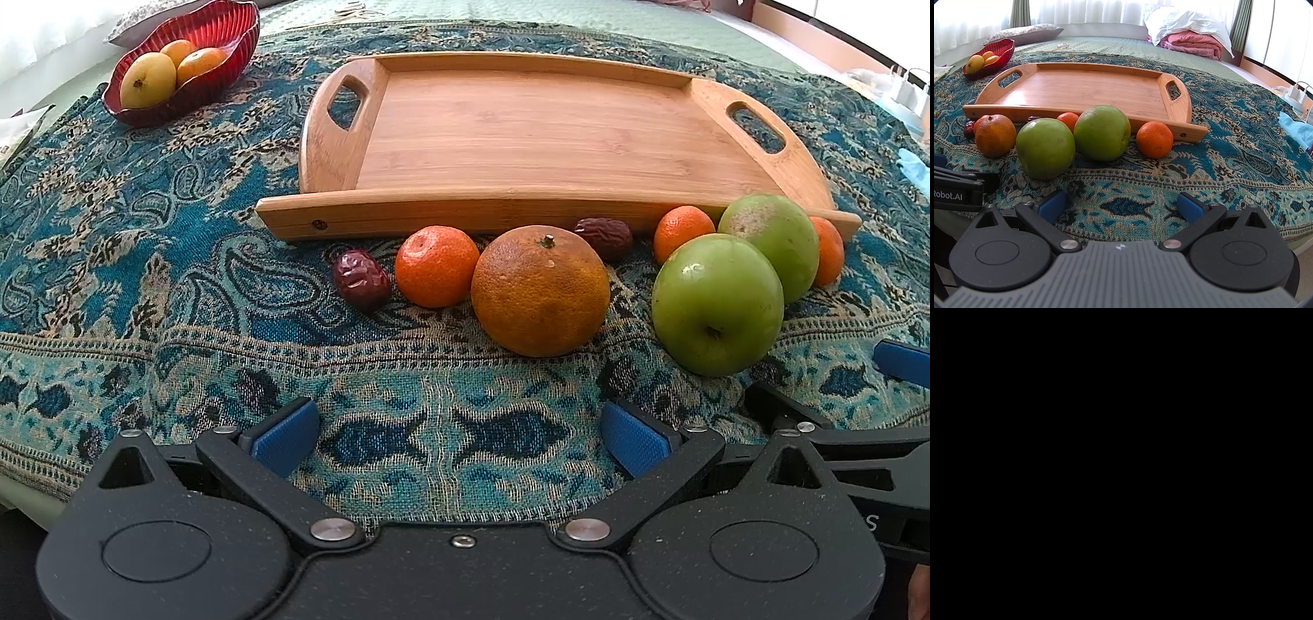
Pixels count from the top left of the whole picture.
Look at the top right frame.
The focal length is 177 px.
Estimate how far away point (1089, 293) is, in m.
0.035
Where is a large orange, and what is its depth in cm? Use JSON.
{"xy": [995, 135], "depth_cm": 14.9}
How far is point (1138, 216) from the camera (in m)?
0.134
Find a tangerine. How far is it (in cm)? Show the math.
Pixel: (1155, 139)
Edges: (1137, 131), (1171, 148)
Apparent size = √((1171 - 1137)² + (148 - 131)²) = 38 px
True size ≈ 4.1 cm
Distance from the camera = focal length · true size / apparent size = 177 · 4.1 / 38 = 19.1 cm
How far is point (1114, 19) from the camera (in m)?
1.343
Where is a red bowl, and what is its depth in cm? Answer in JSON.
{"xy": [1005, 47], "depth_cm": 49.0}
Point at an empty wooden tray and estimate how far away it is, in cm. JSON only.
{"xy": [1081, 92], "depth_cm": 29.3}
